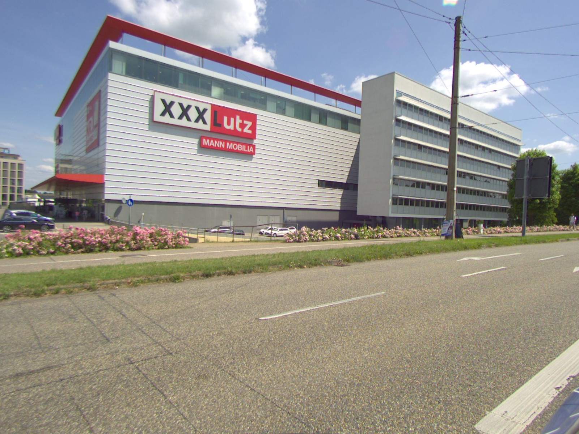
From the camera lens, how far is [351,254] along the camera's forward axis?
38.8 feet

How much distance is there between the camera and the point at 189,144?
57.7 meters

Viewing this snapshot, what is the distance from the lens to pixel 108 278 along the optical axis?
7.34 metres

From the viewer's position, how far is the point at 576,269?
9846 mm

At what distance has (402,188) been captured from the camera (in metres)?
64.9

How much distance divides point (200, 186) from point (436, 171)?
151ft

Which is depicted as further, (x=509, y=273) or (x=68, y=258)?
(x=68, y=258)

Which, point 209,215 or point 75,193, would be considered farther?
point 75,193

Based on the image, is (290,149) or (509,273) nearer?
(509,273)

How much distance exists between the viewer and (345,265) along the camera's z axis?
1058 cm

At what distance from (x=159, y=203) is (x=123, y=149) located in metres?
8.99

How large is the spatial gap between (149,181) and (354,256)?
48808 mm

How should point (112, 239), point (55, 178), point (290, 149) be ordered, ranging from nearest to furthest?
point (112, 239) < point (55, 178) < point (290, 149)

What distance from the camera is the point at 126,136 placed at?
2046 inches

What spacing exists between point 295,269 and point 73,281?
199 inches

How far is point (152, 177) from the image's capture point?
54.3 meters

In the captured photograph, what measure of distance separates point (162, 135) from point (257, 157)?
56.5 ft

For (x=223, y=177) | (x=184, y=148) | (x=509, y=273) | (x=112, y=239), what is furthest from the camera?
(x=223, y=177)

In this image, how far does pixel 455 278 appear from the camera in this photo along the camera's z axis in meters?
8.60

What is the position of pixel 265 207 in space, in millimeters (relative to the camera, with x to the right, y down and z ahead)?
(-4399, -1740, 67278)

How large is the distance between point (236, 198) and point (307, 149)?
19.0 m

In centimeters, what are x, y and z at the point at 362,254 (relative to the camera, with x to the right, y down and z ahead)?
(241, 120, 1181)

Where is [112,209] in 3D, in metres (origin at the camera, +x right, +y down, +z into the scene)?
(-25.12, -1.04, 51.40)
